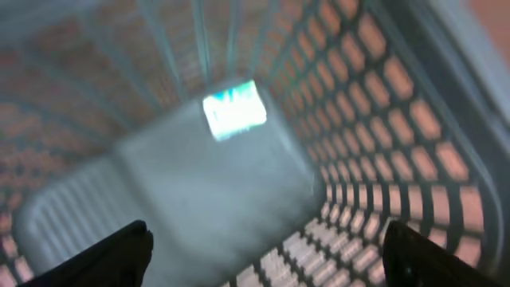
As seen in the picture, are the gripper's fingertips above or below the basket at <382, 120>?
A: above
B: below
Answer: B
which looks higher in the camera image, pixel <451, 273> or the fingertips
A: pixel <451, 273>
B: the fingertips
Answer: B
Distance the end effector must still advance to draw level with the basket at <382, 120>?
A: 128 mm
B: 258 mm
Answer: A
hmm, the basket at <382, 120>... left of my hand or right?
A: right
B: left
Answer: A
